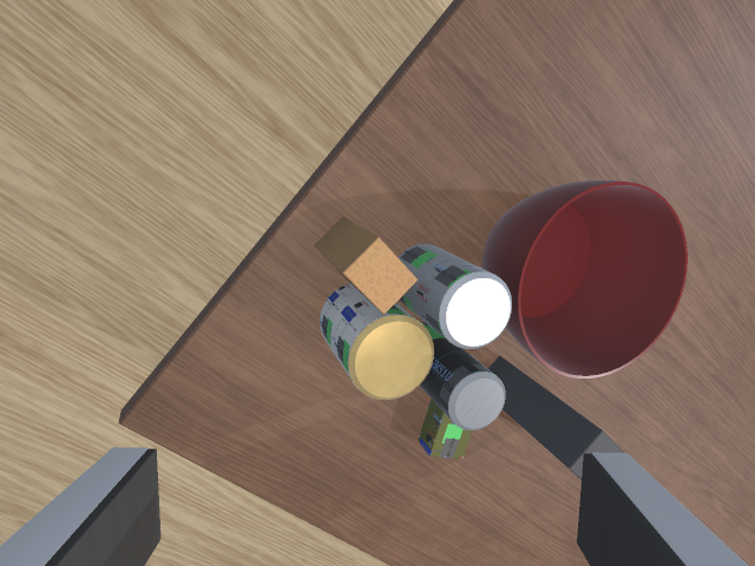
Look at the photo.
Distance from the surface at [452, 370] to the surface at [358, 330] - 9.0 cm
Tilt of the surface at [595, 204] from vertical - 20 degrees
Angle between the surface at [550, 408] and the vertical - 0 degrees
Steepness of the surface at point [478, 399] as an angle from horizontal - 0 degrees
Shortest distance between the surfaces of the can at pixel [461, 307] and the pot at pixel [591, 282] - 1.0 cm
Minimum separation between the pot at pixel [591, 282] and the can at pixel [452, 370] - 4.1 cm
